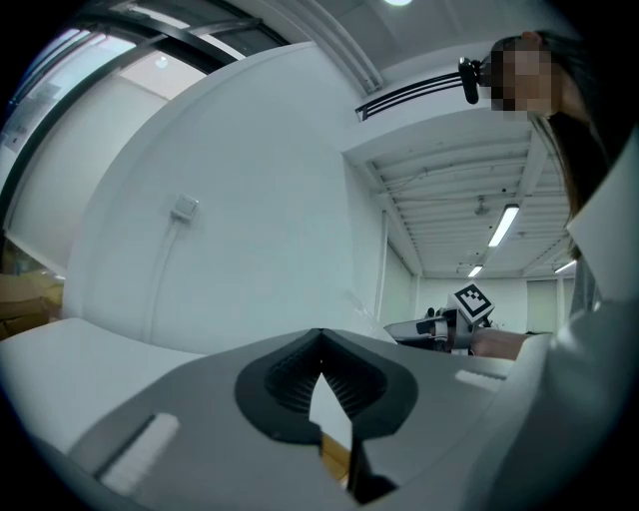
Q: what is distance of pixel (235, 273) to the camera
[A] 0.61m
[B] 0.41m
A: A
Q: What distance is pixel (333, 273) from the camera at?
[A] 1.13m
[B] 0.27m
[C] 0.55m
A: A
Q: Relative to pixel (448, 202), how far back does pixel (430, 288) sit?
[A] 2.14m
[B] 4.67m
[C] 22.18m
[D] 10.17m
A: A
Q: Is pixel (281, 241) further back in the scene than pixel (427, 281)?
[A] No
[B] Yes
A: A
